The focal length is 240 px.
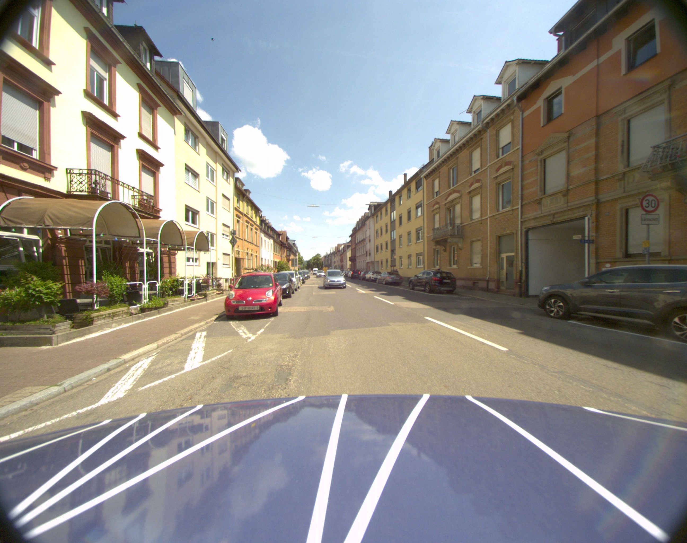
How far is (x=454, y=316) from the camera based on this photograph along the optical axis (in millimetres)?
8128

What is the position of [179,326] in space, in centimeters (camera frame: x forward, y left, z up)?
(732, 503, -158)

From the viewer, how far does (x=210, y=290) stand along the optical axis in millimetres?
13462

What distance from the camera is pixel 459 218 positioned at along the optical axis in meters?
19.2

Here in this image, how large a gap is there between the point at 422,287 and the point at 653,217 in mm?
10593

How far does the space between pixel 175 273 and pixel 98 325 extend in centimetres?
960

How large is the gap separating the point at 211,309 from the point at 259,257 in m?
26.3

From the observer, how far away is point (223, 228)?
22464mm

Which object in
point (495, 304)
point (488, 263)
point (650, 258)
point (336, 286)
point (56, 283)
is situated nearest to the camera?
point (56, 283)

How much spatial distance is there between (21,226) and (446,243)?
22433 millimetres

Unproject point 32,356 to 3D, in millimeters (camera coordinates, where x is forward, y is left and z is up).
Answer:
(4767, 6174, -1630)

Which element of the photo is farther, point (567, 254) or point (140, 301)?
point (567, 254)

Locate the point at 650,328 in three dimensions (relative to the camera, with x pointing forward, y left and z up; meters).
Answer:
(5.42, -6.87, -1.21)

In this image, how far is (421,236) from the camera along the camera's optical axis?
85.4 ft

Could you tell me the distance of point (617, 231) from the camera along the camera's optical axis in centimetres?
915

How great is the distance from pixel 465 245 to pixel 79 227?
2006cm

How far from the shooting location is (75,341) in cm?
545

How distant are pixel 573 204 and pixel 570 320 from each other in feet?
19.6

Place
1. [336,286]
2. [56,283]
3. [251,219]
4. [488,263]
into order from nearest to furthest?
[56,283], [488,263], [336,286], [251,219]

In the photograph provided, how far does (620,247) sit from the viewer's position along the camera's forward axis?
358 inches

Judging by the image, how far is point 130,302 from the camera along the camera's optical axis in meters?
8.25

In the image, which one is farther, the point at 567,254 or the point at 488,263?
the point at 488,263

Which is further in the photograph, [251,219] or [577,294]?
[251,219]
